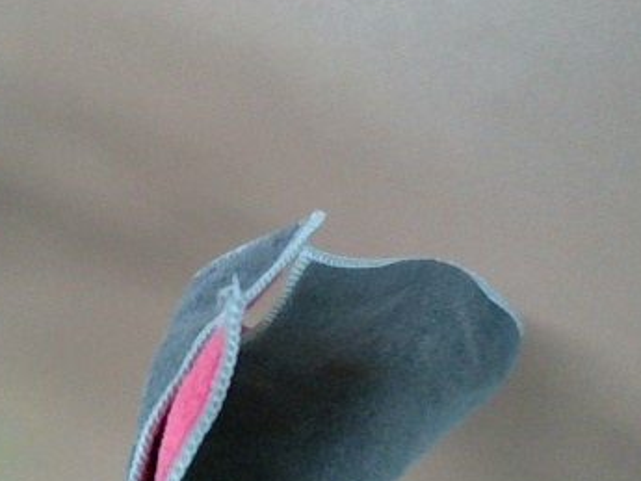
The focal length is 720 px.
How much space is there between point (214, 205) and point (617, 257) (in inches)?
10.85

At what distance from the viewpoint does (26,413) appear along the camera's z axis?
2.017ft

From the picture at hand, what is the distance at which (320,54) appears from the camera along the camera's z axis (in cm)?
50.9

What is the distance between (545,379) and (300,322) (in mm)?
327

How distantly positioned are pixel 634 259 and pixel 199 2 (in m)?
0.341

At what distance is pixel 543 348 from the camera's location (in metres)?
0.502

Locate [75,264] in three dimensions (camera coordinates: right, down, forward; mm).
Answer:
(-205, 20, 580)

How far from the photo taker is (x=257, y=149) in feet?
1.738

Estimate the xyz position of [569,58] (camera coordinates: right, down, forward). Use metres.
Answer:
(0.152, -0.112, 0.475)

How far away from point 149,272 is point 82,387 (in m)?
0.126

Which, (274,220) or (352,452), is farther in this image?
(274,220)

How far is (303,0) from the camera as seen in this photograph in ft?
1.663

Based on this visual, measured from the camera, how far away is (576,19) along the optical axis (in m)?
0.470

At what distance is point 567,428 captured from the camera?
50.6 cm

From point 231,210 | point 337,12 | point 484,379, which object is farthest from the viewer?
point 231,210

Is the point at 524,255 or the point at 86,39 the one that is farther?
the point at 86,39

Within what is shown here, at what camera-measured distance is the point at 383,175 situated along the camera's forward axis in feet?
1.676

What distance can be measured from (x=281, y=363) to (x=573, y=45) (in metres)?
0.344

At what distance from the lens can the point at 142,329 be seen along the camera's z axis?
0.574 metres

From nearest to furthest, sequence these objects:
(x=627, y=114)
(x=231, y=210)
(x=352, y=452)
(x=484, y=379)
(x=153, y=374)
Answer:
(x=153, y=374), (x=352, y=452), (x=484, y=379), (x=627, y=114), (x=231, y=210)

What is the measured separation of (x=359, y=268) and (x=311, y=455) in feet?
0.220

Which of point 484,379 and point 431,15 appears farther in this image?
point 431,15

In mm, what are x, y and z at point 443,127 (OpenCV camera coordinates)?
(79, -75, 497)
